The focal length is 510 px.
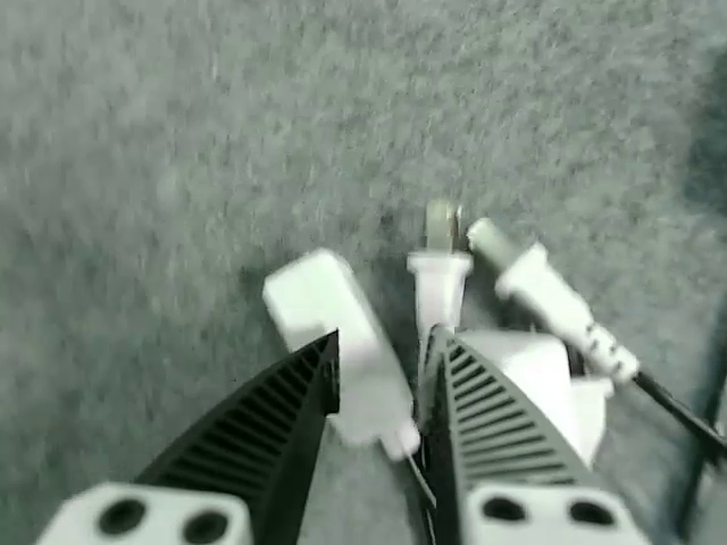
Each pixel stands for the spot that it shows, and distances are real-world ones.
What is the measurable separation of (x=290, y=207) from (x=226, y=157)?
27 mm

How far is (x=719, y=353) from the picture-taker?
0.13m

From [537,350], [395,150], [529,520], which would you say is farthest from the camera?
[395,150]

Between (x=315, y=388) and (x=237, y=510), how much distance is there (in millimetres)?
39

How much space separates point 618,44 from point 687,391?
95 mm

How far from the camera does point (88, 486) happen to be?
15.5 centimetres

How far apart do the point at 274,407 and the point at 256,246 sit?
64 millimetres

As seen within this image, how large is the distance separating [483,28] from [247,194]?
0.280ft

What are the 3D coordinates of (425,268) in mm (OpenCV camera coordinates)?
(15, -1, 125)

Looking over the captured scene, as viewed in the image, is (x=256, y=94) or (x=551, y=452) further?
(x=256, y=94)

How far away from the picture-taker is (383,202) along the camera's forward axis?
149 mm

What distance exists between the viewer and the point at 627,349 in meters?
0.14

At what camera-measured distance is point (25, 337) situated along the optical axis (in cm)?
16.4

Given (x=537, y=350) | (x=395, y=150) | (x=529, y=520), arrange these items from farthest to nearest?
(x=395, y=150), (x=537, y=350), (x=529, y=520)

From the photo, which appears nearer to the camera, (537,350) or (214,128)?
(537,350)

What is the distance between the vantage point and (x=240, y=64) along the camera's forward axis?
0.535ft

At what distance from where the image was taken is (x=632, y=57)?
14.2cm

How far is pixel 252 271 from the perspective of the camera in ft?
0.51

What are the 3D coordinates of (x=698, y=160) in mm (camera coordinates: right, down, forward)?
(89, -30, 137)

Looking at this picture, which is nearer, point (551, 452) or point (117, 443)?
point (551, 452)

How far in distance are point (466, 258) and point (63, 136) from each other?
0.14 m

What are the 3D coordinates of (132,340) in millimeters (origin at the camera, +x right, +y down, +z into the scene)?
(-71, 21, 158)

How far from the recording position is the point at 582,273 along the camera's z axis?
0.454 ft
